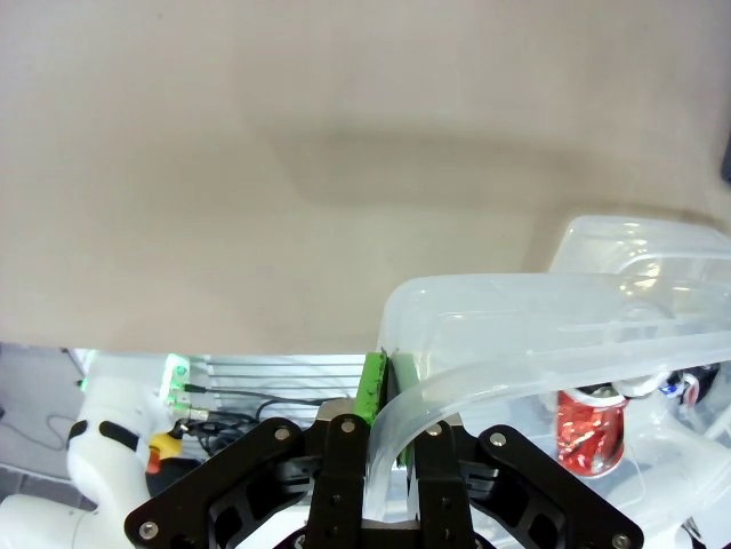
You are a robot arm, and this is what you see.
When the spot at (x=425, y=490) and the spot at (x=154, y=101) are compared by camera distance, the farther is the spot at (x=154, y=101).
The 3D distance between the spot at (x=508, y=133) and the spot at (x=425, y=490) comes to 30.5cm.
From the viewpoint of this photo, the spot at (x=508, y=133) is 31.6cm away.
The spot at (x=568, y=65) is at a depth of 28.2cm.
